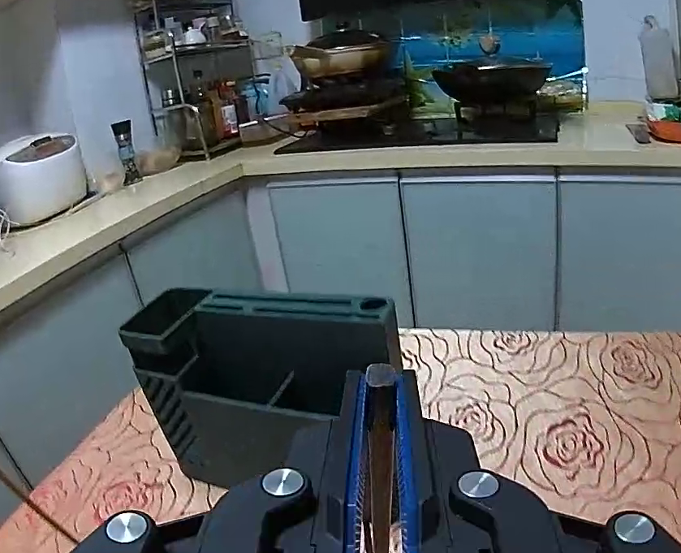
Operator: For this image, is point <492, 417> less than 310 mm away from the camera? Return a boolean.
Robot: false
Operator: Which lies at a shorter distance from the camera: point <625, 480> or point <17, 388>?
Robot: point <625, 480>
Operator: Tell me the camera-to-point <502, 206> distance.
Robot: 1071 mm
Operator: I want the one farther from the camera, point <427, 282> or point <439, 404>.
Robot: point <427, 282>
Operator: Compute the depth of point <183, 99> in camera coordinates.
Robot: 1417 mm
